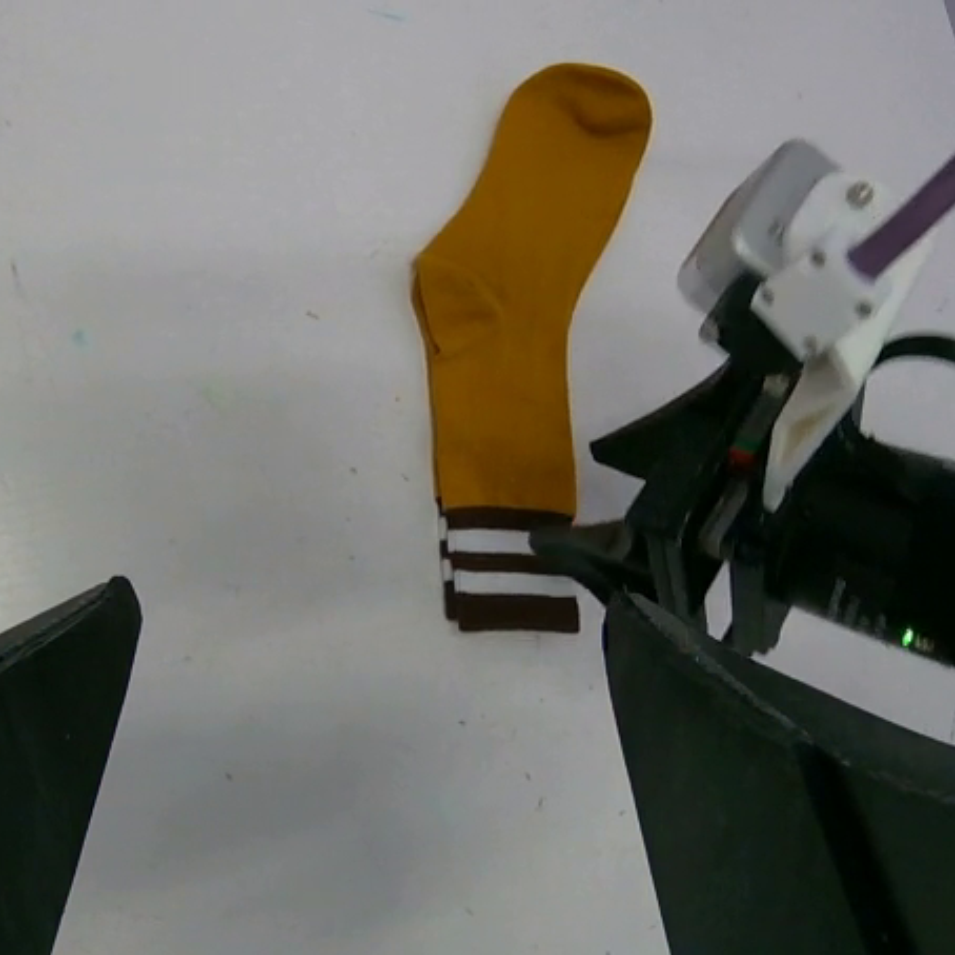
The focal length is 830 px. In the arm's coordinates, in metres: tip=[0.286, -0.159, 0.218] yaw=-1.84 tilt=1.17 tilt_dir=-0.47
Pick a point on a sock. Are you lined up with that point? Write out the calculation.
Sock: at (499, 282)
Going straight down, the gripper lands at: (175, 663)
Error right in the picture ~ 0.146 m
Error up in the picture ~ 0.198 m
Picture right, in the arm's axes = (cos(yaw), sin(yaw)) = (cos(-1.84), sin(-1.84)) = (-0.266, -0.964)
Picture up, in the arm's axes = (-sin(yaw), cos(yaw)) = (0.964, -0.266)
Move = error right * picture right + error up * picture up = 0.146 * (-0.266, -0.964) + 0.198 * (0.964, -0.266) = (0.152, -0.193) m
Target = tip + move = (0.286, -0.159) + (0.152, -0.193) = (0.438, -0.352) m
Length of the move = sqrt(0.152**2 + (-0.193)**2) = 0.246 m
Lined up (within 0.02 m)? 0.246 >= 0.02, so no
